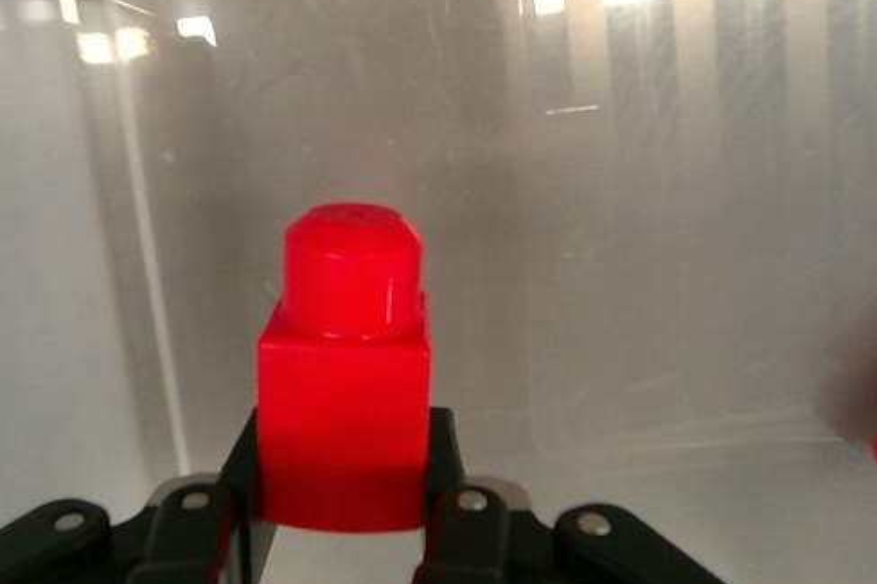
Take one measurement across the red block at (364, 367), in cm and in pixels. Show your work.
Real size ~ 3.0 cm
Edge pixels: (259, 367), (430, 367)
Size in the image = 430 - 259 = 171 px
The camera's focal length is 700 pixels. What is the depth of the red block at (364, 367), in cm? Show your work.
Distance = focal length * real size / size in the image = 700 * 3.0 / 171 = 12.3 cm
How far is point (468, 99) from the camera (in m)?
0.209
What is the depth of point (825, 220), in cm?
22.1
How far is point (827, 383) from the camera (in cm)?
23.4
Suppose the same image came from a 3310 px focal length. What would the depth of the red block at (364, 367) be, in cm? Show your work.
Distance = focal length * real size / size in the image = 3310 * 3.0 / 171 = 58.1 cm
